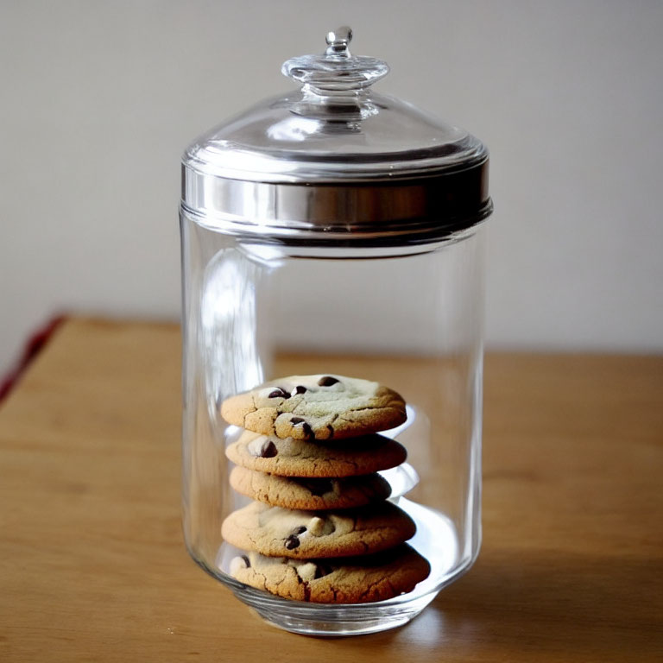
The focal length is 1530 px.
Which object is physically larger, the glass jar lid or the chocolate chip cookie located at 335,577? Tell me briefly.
my pick is the glass jar lid
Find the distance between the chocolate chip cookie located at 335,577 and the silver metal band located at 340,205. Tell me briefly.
My estimate is 148 mm.
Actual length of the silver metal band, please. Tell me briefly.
Roughly 116 mm.
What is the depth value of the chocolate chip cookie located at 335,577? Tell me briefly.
It's 601 mm away.
